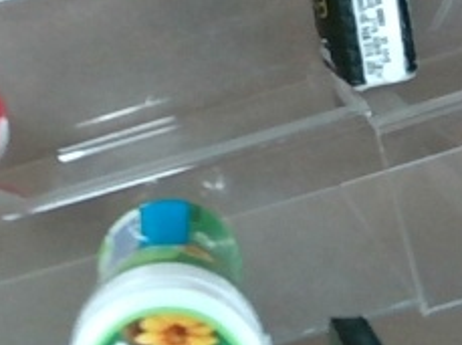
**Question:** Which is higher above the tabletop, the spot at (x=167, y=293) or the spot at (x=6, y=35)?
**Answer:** the spot at (x=167, y=293)

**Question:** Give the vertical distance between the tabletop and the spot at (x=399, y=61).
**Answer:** 5.6 in

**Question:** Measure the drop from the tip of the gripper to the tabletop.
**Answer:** 11.0 in

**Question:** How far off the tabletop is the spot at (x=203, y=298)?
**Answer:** 9.1 in

